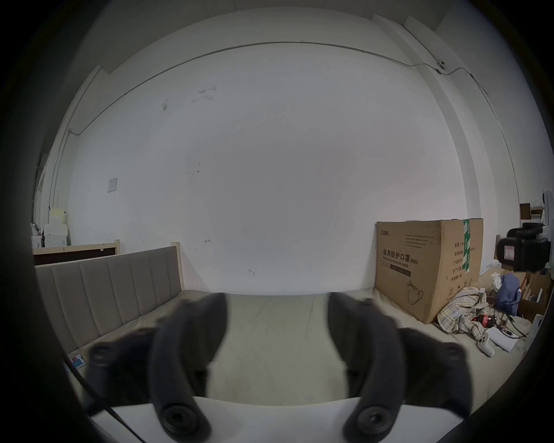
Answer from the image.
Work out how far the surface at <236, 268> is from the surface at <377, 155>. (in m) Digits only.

1.391

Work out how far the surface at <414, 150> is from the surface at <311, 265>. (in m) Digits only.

1.403

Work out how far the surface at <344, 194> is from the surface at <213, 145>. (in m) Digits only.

1.078

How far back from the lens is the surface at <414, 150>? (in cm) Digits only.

105.7

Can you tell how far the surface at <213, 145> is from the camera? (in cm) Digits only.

115.7

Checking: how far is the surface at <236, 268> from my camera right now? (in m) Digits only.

1.124

